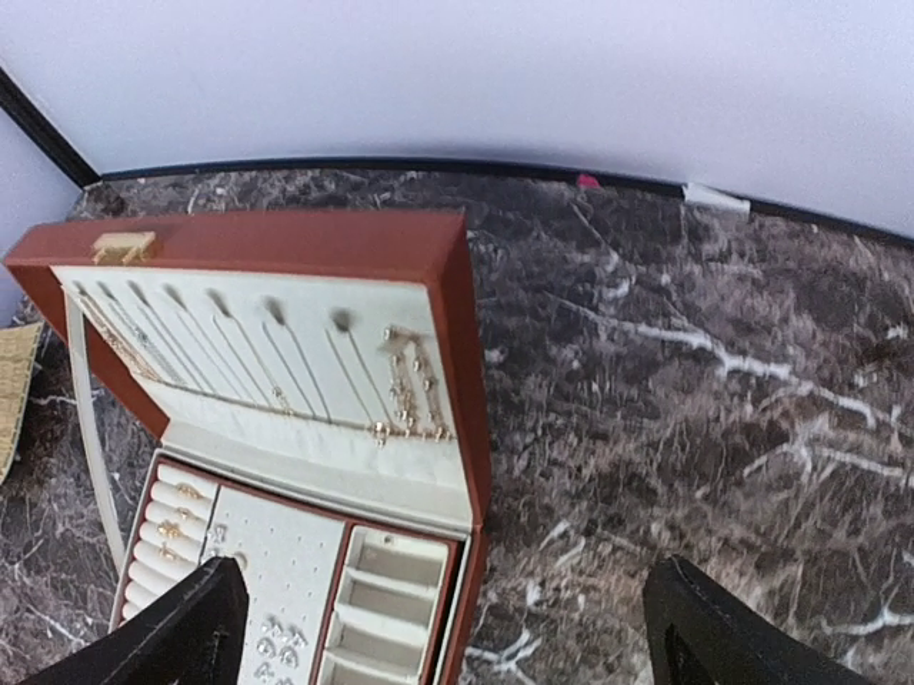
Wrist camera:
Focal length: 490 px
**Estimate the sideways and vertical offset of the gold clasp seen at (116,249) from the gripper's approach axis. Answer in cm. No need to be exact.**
12 cm to the left and 6 cm up.

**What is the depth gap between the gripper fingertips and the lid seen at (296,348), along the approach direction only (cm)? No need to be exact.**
11 cm.

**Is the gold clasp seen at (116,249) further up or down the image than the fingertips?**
Up.

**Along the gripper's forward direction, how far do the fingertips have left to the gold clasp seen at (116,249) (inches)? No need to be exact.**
3 in.

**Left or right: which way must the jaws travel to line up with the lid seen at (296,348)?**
Left.

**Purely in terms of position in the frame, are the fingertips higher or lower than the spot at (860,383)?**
Lower.

